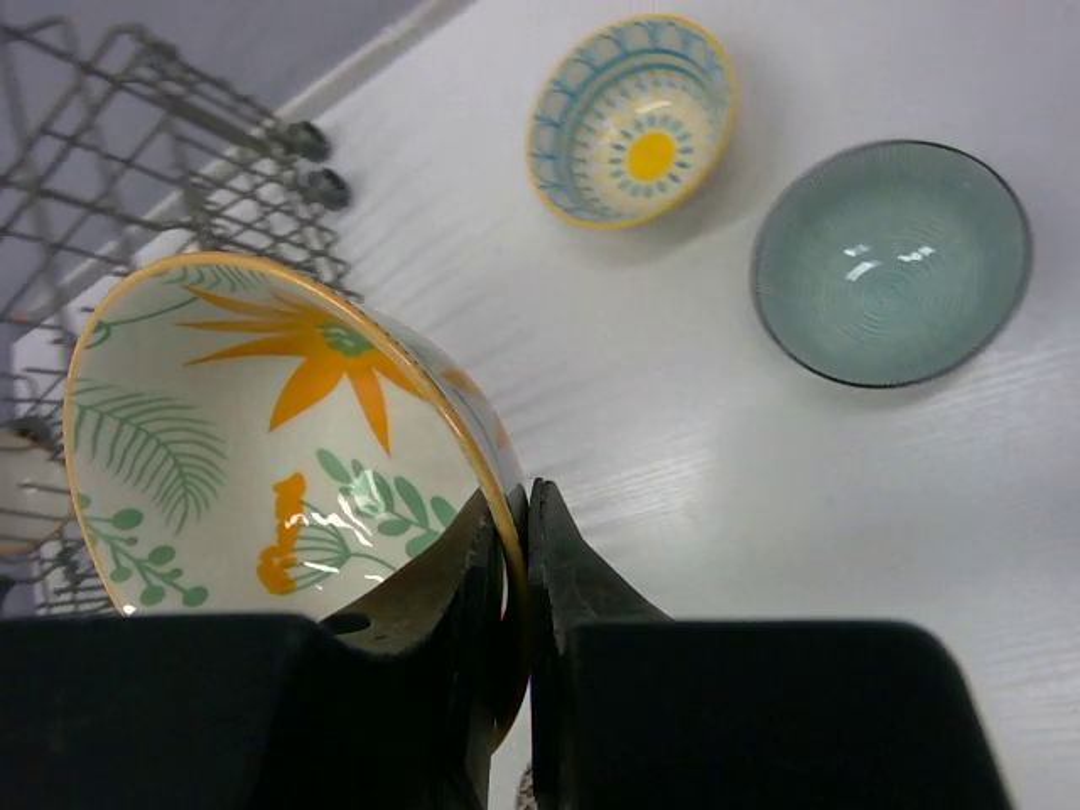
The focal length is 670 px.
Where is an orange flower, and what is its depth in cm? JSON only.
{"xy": [297, 329], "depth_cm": 16.4}
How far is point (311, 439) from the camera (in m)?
0.182
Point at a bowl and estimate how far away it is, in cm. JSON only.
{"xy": [631, 122], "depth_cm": 40.3}
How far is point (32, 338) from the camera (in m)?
0.750
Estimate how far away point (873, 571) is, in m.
0.334
